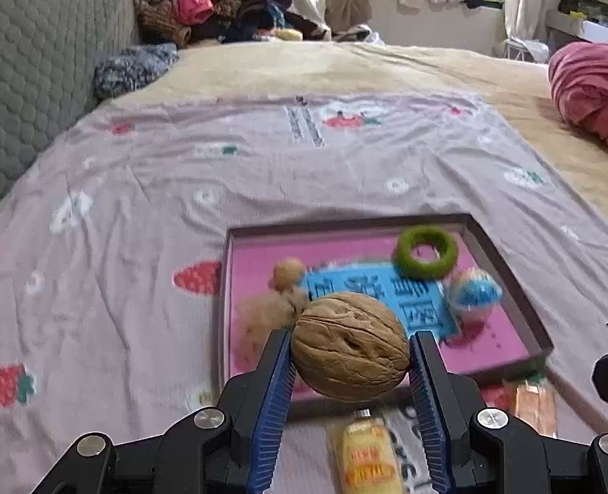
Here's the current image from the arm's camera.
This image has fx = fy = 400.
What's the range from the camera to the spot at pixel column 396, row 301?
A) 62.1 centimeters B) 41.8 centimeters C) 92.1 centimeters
B
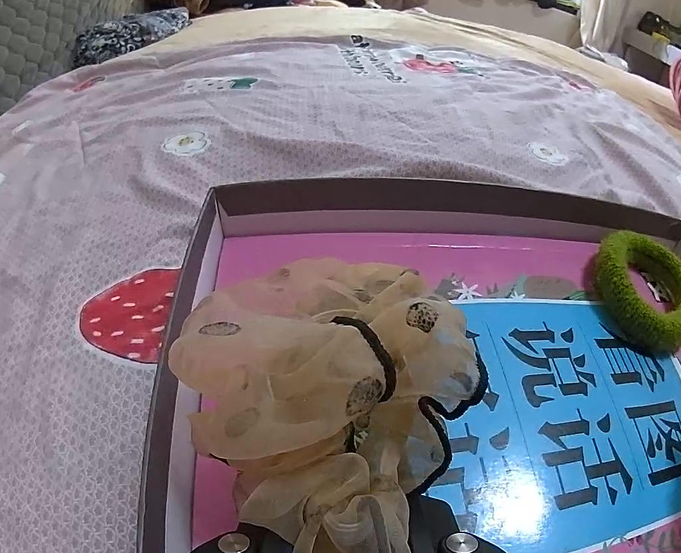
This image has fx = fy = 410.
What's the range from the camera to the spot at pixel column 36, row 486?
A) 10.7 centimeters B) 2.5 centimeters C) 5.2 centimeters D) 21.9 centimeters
A
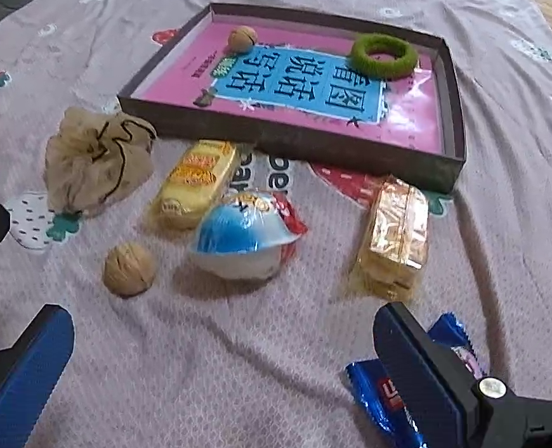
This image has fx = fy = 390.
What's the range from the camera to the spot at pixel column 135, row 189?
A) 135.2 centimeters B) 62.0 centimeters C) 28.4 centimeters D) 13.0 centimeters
C
